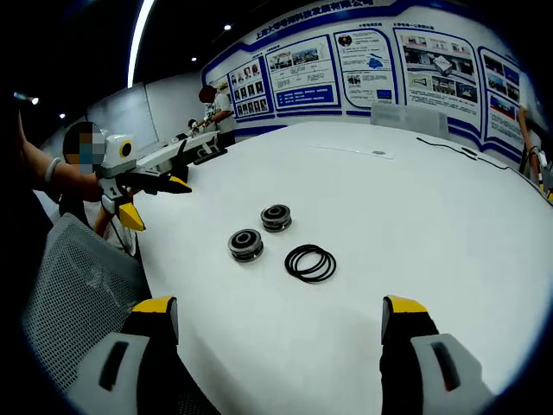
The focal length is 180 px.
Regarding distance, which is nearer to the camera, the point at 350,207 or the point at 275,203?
the point at 350,207

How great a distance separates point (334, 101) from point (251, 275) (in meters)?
2.382

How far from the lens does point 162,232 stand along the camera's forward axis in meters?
0.296

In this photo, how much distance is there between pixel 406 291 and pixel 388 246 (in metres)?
0.064

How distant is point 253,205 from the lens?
31.8 cm

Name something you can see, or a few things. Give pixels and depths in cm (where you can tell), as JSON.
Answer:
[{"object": "rings", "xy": [311, 262]}, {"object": "mesh chair", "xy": [79, 303]}, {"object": "wheels", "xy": [246, 245], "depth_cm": 20.7}]

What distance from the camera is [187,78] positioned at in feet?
10.083

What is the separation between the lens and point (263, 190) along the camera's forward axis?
360 millimetres

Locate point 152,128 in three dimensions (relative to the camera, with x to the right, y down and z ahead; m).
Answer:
(-2.823, -1.903, 3.018)

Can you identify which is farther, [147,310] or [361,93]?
[361,93]

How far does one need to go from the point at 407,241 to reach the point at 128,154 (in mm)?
423

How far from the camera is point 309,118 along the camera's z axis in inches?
90.70

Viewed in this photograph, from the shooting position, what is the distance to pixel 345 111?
1913mm

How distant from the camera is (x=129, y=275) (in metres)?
0.203

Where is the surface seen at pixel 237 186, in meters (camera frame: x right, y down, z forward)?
(-0.096, -0.062, 0.401)

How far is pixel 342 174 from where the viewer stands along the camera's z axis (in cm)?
36.8

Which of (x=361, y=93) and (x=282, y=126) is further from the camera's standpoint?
(x=282, y=126)

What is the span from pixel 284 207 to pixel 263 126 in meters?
3.122
